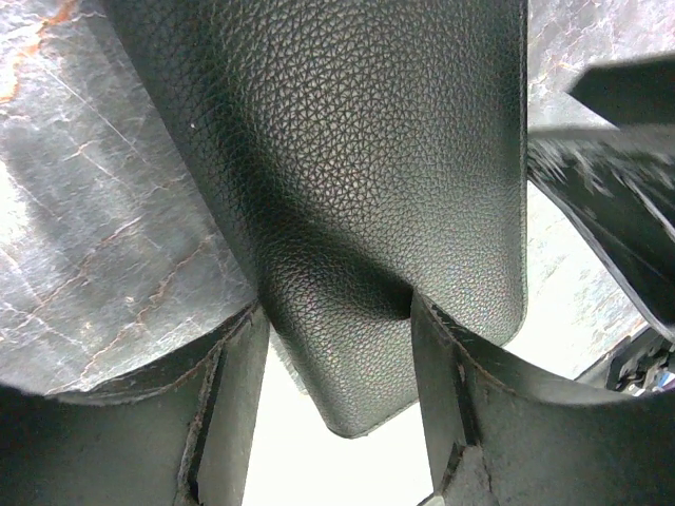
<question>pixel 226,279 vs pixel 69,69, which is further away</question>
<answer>pixel 226,279</answer>
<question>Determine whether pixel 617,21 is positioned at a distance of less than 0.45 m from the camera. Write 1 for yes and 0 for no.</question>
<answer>1</answer>
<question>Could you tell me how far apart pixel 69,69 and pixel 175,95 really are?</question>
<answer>0.026 m</answer>
